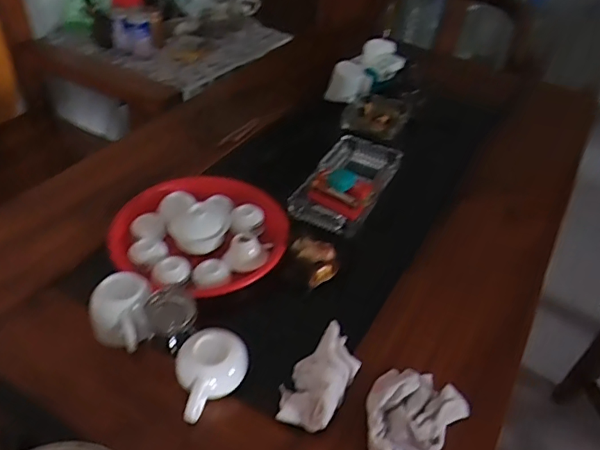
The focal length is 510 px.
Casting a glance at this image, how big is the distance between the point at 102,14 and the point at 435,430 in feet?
4.876

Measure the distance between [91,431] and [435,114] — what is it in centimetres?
89.0

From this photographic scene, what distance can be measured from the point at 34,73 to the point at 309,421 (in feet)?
4.530

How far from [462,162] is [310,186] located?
58.0 cm

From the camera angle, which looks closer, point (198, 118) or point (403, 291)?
point (403, 291)

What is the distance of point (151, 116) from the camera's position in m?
1.220

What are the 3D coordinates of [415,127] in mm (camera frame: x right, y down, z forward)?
(255, -215, 1125)

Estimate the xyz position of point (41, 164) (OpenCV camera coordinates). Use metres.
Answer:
(-0.767, -0.180, 1.515)

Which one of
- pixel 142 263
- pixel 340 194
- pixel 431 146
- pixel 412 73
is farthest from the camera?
pixel 431 146

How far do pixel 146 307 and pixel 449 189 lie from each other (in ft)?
2.849

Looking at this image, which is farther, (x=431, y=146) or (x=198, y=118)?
(x=431, y=146)

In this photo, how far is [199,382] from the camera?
1.829 ft

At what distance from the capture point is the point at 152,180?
0.977 metres

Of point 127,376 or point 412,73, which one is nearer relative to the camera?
point 127,376

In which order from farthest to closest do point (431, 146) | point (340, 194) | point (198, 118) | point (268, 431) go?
point (431, 146) → point (198, 118) → point (340, 194) → point (268, 431)

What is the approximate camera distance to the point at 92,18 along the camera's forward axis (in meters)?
1.600

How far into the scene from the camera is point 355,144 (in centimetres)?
95.2

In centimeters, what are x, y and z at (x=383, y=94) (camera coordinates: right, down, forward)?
(17.6, -27.6, 107.6)

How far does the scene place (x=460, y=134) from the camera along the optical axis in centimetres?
119.8

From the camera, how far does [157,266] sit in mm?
690

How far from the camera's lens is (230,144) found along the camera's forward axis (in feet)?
3.229

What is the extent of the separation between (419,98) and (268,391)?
0.681 m

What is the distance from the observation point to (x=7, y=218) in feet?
2.320
